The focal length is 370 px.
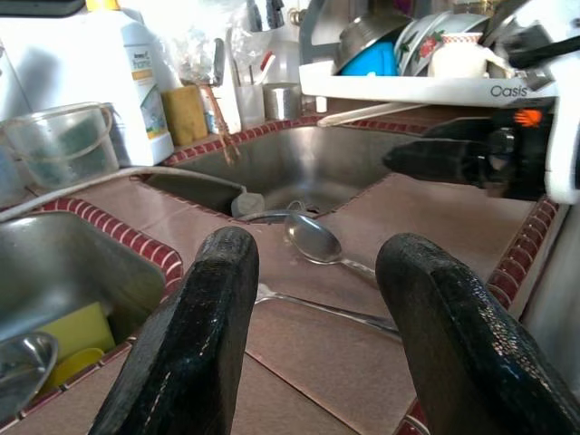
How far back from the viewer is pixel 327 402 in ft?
0.570

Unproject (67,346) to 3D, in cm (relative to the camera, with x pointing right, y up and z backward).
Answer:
(-24.3, -14.1, -39.3)

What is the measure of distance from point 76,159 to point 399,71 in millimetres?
591

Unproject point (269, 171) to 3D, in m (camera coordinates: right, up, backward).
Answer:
(-0.047, 0.087, -0.724)

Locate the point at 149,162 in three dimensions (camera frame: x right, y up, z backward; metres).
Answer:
(-0.207, 0.076, -0.525)

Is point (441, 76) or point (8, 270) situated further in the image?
point (441, 76)

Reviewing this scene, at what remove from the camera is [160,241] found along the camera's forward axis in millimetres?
333

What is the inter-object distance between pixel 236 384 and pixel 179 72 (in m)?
0.623

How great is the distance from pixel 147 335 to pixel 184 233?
288mm

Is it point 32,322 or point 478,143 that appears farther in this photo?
point 32,322

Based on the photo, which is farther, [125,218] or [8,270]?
[8,270]

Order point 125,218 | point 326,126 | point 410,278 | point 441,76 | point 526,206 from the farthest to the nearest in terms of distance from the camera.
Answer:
point 326,126
point 441,76
point 125,218
point 526,206
point 410,278

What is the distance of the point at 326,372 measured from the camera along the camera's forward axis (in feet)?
0.620

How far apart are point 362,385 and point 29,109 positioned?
1.784 ft

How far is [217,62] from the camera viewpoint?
0.586 meters

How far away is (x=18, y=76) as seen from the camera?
472 millimetres

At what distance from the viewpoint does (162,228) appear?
0.354 metres

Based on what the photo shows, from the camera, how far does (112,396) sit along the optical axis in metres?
0.057

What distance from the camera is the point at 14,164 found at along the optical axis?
1.458 feet

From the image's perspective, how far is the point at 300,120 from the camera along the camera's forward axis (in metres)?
0.747

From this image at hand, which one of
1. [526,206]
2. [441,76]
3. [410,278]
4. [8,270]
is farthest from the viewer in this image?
[441,76]

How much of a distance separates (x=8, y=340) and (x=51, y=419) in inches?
8.38

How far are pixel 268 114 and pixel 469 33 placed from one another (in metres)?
0.376
